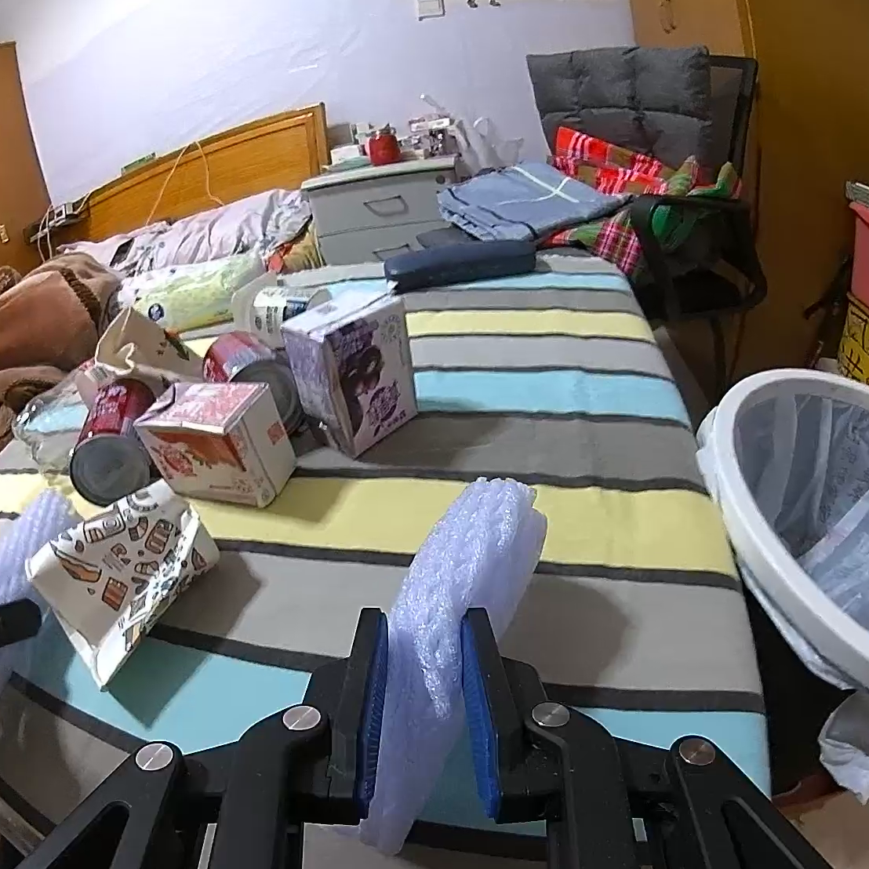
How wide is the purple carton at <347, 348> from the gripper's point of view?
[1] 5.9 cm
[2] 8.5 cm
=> [1]
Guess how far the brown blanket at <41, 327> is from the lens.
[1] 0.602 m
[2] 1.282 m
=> [1]
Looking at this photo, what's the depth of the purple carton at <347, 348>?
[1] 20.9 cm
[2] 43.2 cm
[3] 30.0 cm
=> [1]
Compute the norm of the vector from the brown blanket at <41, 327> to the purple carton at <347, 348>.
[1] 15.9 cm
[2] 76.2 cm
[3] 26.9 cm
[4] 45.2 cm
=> [2]
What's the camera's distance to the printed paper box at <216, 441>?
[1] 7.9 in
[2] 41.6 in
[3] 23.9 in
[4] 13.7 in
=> [1]
